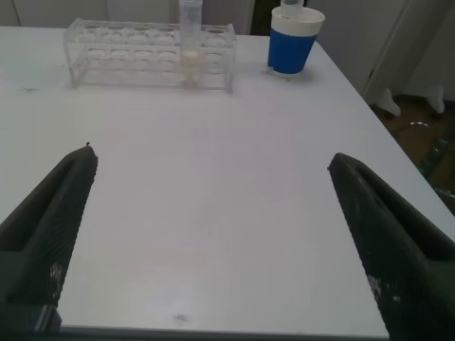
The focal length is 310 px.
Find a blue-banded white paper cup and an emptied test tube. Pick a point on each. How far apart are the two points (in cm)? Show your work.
Blue-banded white paper cup: at (296, 29), depth ≈ 44.2 cm
Emptied test tube: at (192, 66), depth ≈ 44.0 cm
Offset across the image ≈ 15.9 cm
Depth offset = 44.2 − 44.0 = 0.2 cm
Distance = √(offset across the image² + depth offset²) = √(15.9² + 0.2²) = 15.9 cm
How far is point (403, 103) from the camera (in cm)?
173.2
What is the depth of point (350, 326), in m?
0.21
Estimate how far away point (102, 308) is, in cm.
22.1
